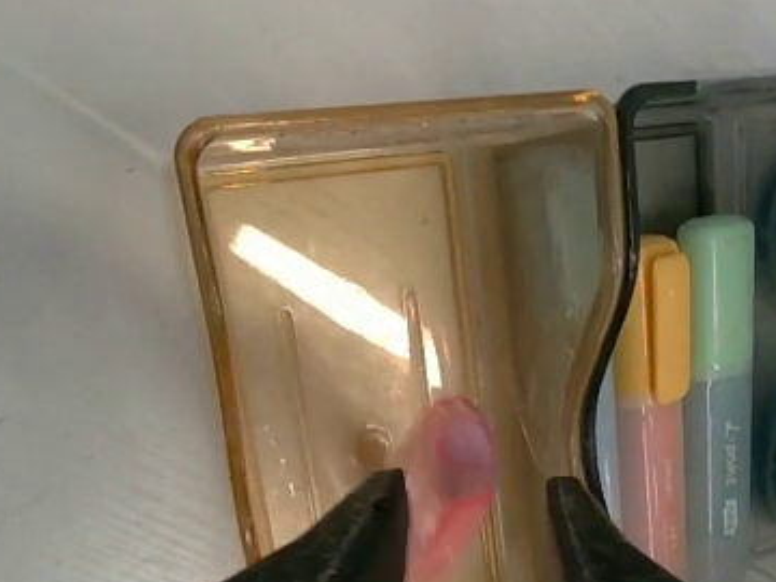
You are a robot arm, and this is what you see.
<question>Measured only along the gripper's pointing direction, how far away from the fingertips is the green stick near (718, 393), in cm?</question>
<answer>7.5</answer>
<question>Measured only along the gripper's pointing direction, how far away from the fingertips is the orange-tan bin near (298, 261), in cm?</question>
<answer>7.2</answer>
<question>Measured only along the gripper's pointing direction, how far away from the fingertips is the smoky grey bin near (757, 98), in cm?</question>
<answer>8.2</answer>
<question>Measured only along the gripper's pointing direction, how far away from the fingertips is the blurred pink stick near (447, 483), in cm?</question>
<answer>3.7</answer>
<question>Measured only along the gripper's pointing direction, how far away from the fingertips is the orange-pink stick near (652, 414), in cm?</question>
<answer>6.5</answer>
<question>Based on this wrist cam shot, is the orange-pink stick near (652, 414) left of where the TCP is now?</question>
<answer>no</answer>
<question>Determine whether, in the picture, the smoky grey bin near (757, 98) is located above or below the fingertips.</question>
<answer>above</answer>
